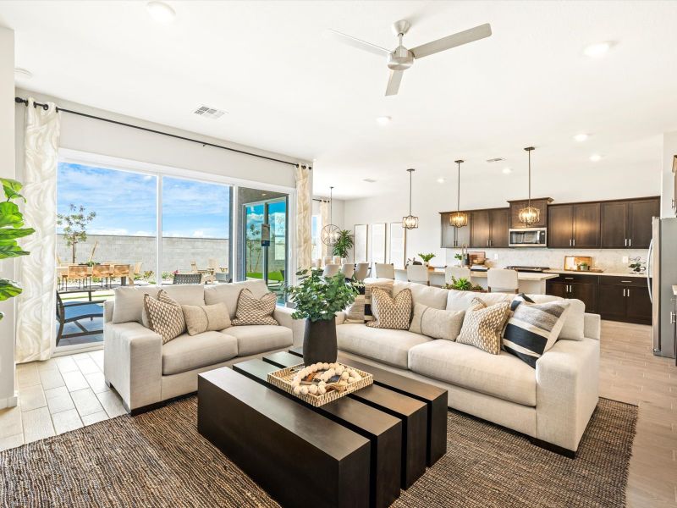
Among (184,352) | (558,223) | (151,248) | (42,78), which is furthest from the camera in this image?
(558,223)

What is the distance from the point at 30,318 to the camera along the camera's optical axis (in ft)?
12.4

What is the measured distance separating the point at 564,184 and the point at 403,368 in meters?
6.29

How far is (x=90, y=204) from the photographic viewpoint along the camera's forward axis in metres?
4.45

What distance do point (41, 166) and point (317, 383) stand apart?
3982 mm

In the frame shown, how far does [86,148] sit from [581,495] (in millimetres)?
5469

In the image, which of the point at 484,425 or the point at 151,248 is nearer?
the point at 484,425

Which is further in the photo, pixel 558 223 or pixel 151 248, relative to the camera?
pixel 558 223

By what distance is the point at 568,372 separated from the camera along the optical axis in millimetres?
2141

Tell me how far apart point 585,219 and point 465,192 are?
8.33 ft

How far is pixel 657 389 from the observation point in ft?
10.6

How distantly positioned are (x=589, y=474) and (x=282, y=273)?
5.22 m

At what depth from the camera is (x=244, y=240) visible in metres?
6.09

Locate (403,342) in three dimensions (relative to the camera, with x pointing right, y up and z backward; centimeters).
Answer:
(56, -77, -303)

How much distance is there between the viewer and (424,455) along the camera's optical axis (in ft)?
6.35

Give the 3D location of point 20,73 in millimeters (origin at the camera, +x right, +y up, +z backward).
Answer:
(-3105, 1766, -3406)

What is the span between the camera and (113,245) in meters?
4.64

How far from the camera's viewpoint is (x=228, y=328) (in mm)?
3506

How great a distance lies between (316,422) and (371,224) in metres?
9.07

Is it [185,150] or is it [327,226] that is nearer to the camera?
[185,150]

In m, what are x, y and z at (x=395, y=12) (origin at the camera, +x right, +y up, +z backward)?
(0.40, 1.68, -2.43)

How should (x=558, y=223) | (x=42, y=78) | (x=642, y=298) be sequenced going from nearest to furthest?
(x=42, y=78), (x=642, y=298), (x=558, y=223)

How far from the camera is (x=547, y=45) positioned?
2744mm
